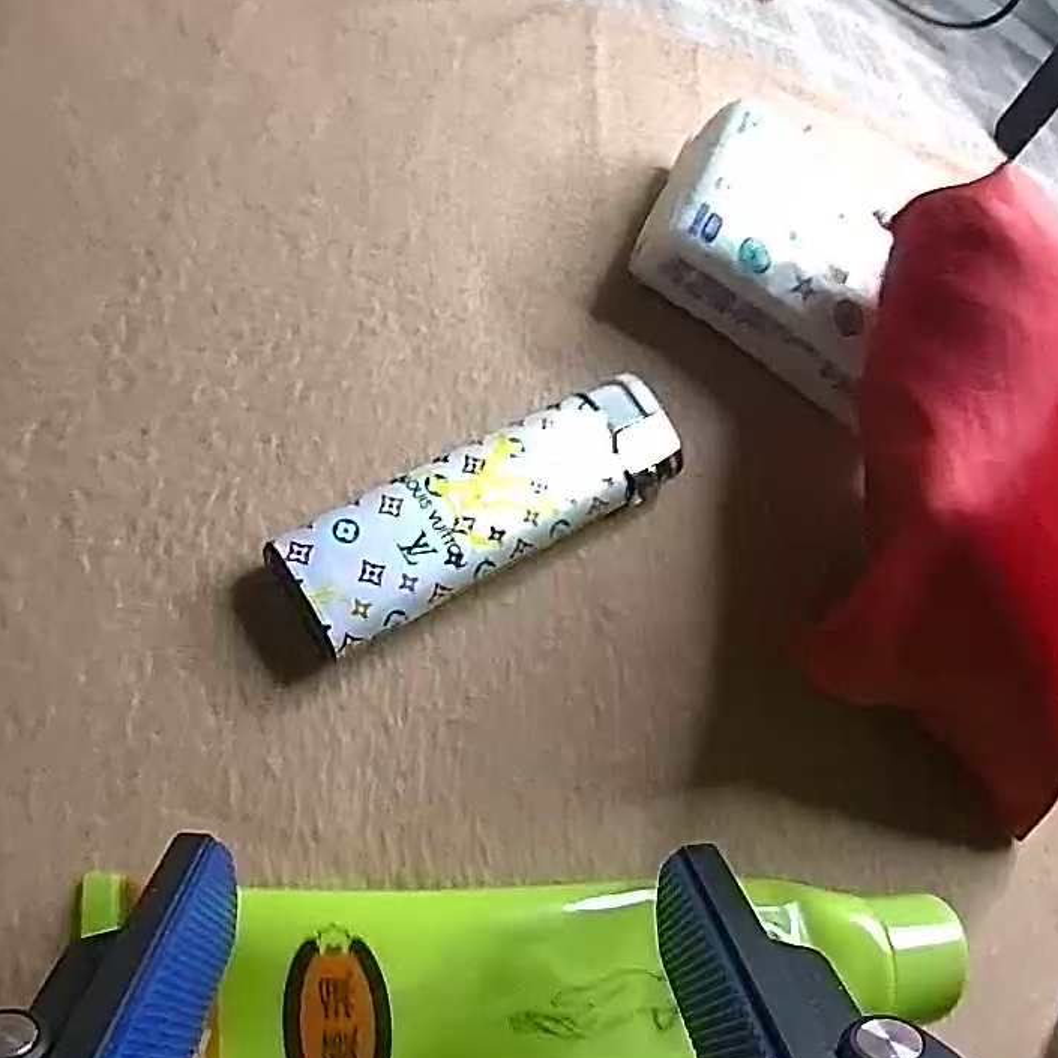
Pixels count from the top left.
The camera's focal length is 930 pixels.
depth order the patterned lighter near column 473, row 521 vs the lime green tube near column 518, row 1016 - farther = The patterned lighter.
the tissue pack near column 758, row 251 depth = 207mm.
the patterned lighter near column 473, row 521 width across = 26mm.
